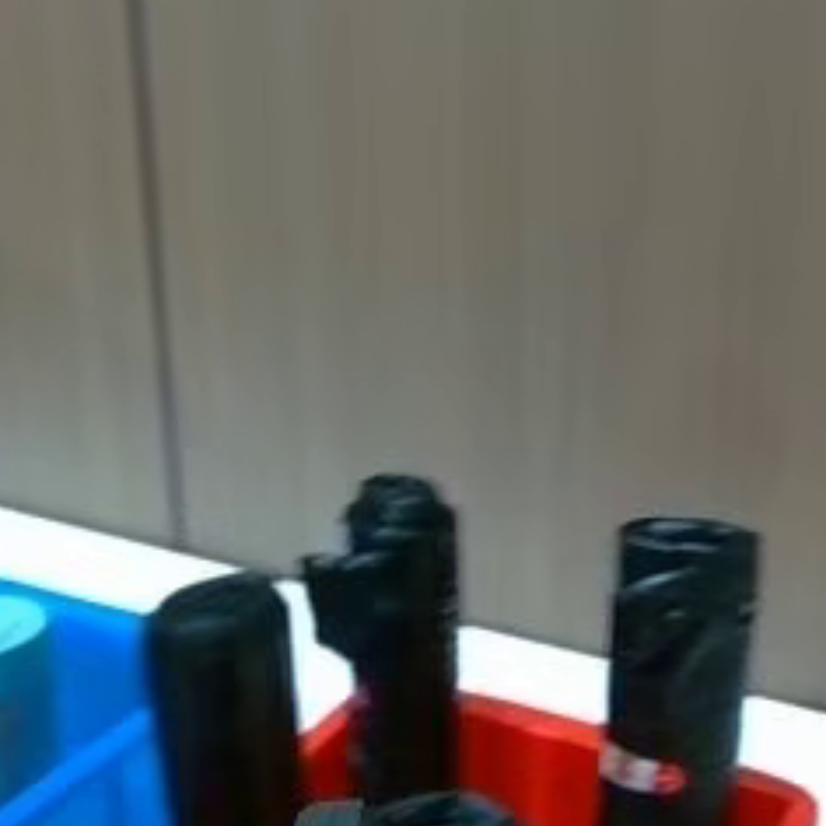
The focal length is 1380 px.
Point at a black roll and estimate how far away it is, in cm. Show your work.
Position in the image: (684, 600)
Opposite edges: (603, 764), (732, 776)
Apparent size = sqrt((732 - 603)^2 + (776 - 764)^2) = 130 px
Physical size: about 4.1 cm
Distance = focal length * physical size / apparent size = 1380 * 4.1 / 130 = 43.5 cm
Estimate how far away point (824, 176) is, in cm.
56.9
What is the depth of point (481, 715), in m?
0.504
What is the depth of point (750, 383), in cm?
61.0
